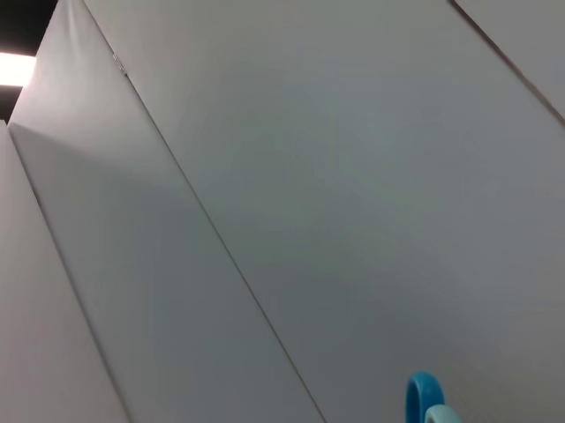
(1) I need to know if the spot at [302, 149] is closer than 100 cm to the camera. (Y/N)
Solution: Y
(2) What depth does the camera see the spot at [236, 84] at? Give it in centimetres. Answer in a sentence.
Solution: In this image, the depth of the spot at [236, 84] is roughly 66.5 cm.
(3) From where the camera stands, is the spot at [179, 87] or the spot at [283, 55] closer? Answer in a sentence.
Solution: The spot at [179, 87] and the spot at [283, 55] differ in depth, and the closer of them is the spot at [283, 55].
